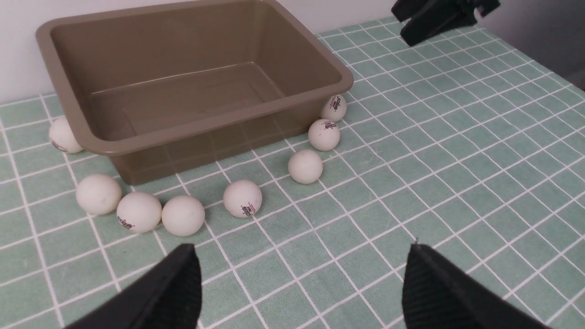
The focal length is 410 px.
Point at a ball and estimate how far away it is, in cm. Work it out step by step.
Location: (242, 194)
Endpoints: (223, 198), (262, 198)
Apparent size = 262 - 223 = 39 px
Real size ≈ 4.0 cm
Distance from the camera = focal length * real size / apparent size = 410 * 4.0 / 39 = 42.1 cm
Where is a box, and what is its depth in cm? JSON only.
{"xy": [194, 80], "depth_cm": 59.0}
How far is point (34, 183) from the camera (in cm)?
43.1
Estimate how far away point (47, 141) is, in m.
0.472
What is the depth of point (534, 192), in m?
0.543
